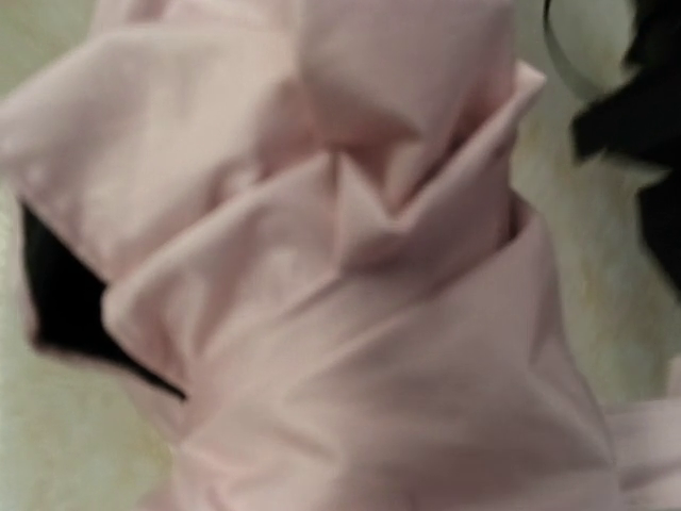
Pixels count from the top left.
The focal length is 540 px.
Looking at this photo, what's the depth of the spot at 535,55 (cm)?
40.2 centimeters
Range to the spot at 72,34 (cm)?
30.2 centimeters
what depth is the spot at 572,38 at
Report lengths in cm.
42.9 centimeters
Who's closer to the camera, the spot at 663,301 or the spot at 565,47?
The spot at 663,301
